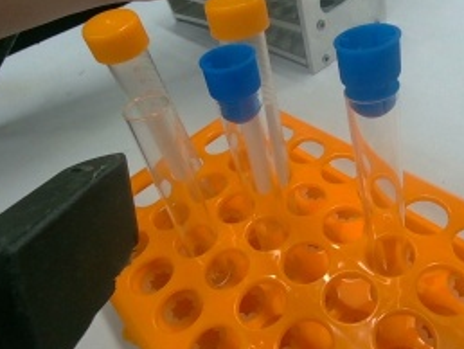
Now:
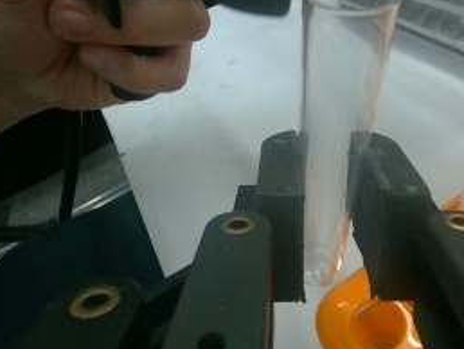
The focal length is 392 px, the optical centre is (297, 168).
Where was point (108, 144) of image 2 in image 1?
hidden
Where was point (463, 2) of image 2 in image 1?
hidden
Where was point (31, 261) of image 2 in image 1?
out of view
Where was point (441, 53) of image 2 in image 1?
hidden
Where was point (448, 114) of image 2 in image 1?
hidden
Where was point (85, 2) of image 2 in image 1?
out of view
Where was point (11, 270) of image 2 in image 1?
out of view
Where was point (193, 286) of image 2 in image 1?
on the gripper
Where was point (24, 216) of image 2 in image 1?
out of view
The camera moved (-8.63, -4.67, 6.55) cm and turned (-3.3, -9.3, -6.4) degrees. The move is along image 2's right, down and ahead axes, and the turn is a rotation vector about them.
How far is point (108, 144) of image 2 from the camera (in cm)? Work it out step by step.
Same point in image 1: hidden, so can't triangulate
Depth by eye ≈ 137.9 cm
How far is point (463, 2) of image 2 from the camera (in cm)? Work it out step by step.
Same point in image 1: hidden, so can't triangulate
Depth by eye ≈ 27.8 cm
